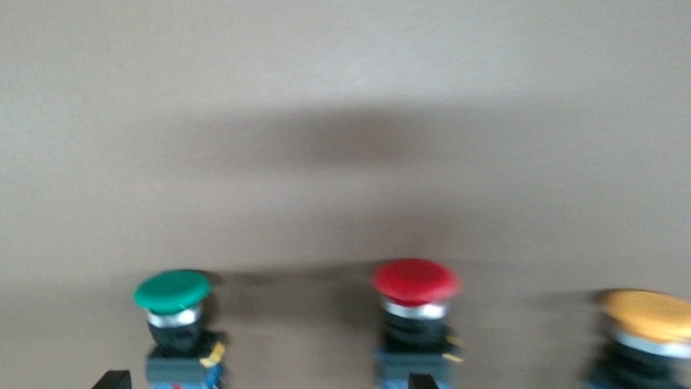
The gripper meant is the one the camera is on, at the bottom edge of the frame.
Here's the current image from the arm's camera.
**Give the along-axis distance from the fingertip plane to the green-capped button at (174,334).**
Around 78 mm forward.

**Depth estimate for the orange-capped button at (643,371), please.**
219 mm, roughly.

**would 45 mm of forward travel leave the gripper short of the red-capped button at (414,328)
(yes/no)**
Yes.

**Before grasping the green-capped button at (174,334), should you move the gripper right? (yes/no)**
No.

**Must the jaws be moved left so they line up with the orange-capped button at (643,371)? (yes/no)**
No.

